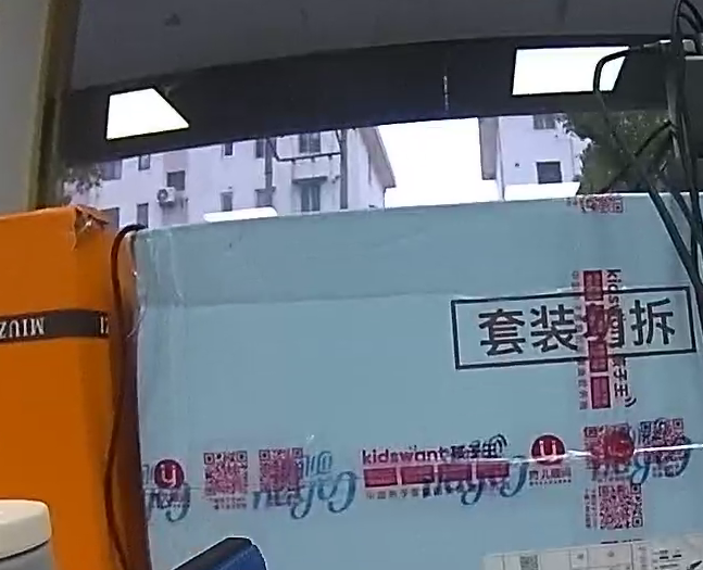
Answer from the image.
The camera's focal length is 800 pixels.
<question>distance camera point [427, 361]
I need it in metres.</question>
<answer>0.405 m</answer>
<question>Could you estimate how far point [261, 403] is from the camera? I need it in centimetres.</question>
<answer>40.7 cm</answer>
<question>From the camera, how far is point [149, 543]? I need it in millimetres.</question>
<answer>397 mm</answer>
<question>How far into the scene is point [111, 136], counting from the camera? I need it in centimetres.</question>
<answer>385.9 cm</answer>
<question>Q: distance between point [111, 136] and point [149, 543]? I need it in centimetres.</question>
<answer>373.3 cm</answer>
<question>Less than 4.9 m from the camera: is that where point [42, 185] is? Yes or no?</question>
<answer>yes</answer>
